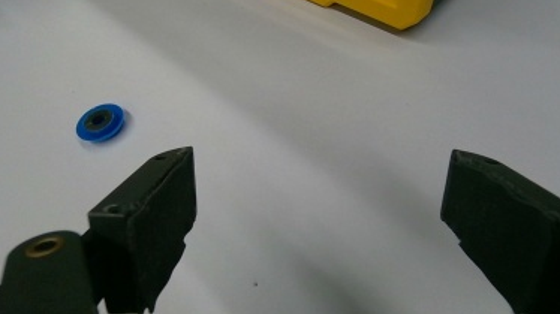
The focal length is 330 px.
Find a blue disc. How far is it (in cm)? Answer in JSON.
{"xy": [101, 121], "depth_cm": 20.3}
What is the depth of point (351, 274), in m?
0.146
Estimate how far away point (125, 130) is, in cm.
20.6
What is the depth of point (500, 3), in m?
0.247
